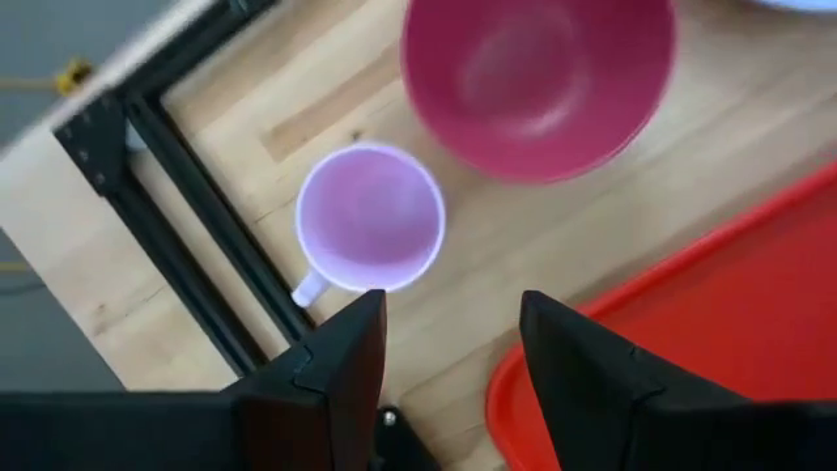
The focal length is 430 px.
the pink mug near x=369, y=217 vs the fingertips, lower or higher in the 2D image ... Higher.
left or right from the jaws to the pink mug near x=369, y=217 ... Left.
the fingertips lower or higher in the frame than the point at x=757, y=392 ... Higher.
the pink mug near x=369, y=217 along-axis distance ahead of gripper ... 8 inches.
